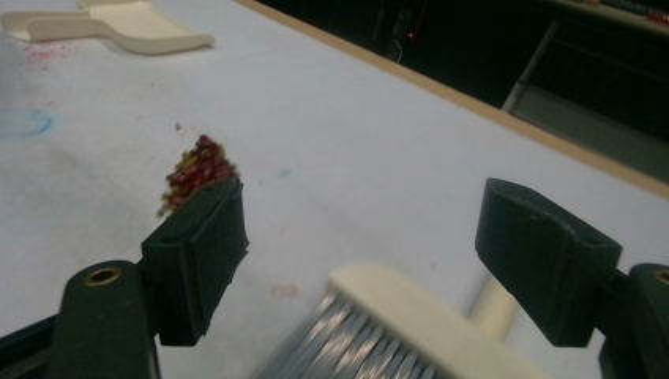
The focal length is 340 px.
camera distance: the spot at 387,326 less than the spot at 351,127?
yes
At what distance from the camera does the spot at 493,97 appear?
approximately 63.1 inches
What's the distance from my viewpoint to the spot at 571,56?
approximately 52.4 inches
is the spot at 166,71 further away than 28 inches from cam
no
